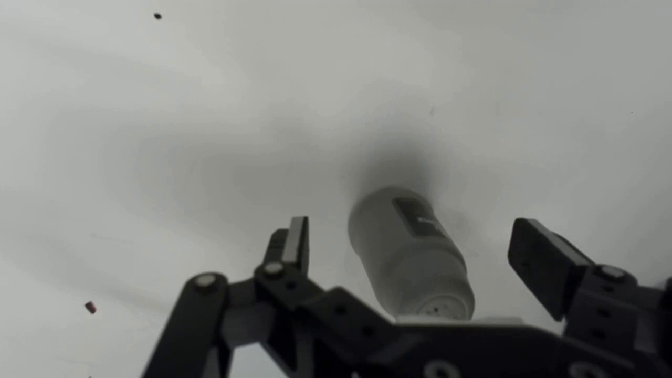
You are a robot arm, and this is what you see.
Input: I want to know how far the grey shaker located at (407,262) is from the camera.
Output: Close to 0.135 m.
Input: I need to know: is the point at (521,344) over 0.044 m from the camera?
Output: Yes.
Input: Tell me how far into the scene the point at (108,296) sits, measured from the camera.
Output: Its depth is about 0.192 m.
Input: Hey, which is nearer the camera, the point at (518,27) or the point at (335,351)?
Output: The point at (335,351) is the nearer one.
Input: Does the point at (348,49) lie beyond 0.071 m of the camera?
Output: Yes.
